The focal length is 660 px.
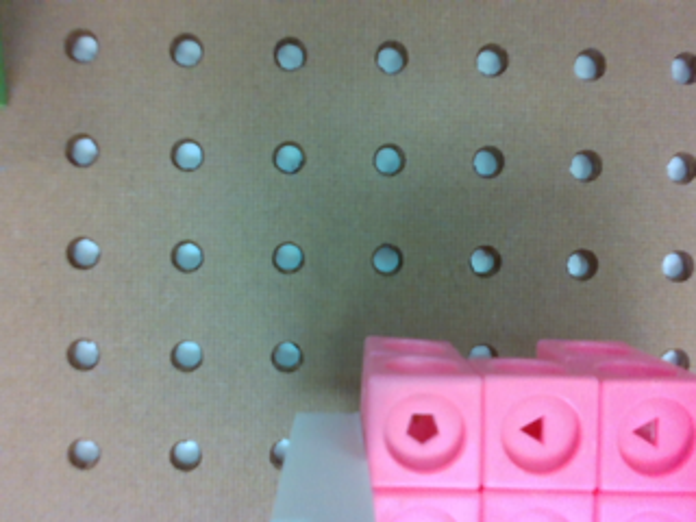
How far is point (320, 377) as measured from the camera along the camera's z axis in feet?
0.566

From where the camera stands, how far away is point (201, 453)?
0.564 ft

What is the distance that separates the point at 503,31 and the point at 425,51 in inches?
0.81

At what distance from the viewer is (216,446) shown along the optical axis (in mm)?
172

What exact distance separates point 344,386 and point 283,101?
0.074 m

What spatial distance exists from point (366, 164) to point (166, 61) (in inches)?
2.18

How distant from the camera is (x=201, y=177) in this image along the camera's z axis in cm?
16.8

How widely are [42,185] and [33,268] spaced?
0.021 m

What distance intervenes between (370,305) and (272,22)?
0.246 ft

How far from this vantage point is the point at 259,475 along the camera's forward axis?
0.173m

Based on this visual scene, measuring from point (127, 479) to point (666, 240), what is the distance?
0.499 feet

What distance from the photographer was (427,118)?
0.170 m

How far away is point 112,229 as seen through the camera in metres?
0.167

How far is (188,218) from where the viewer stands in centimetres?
16.8

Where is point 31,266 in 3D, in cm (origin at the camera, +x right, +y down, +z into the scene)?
(-7.9, 0.2, 16.7)

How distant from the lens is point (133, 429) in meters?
0.171

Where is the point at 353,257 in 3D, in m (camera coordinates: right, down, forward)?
(0.001, 0.000, 0.171)

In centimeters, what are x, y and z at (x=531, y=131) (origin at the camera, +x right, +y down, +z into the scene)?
(4.7, -3.3, 17.2)
